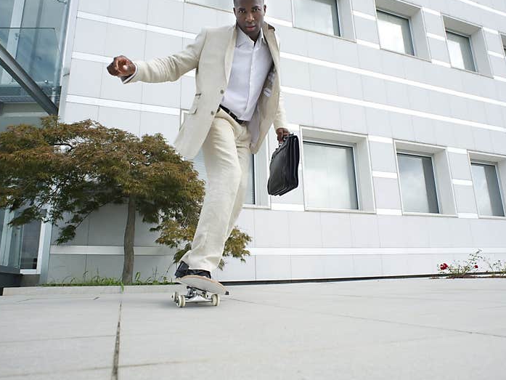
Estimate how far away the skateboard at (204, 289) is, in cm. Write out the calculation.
Opposite edges: (171, 296), (229, 293)
Actual span ≈ 34.4 cm
Span in pixels = √((229 − 171)² + (296 − 293)²) = 58 px
Focal length ≈ 350 px
Depth = focal length × actual span ÷ span in pixels = 350 × 34.4 ÷ 58 = 207.6 cm
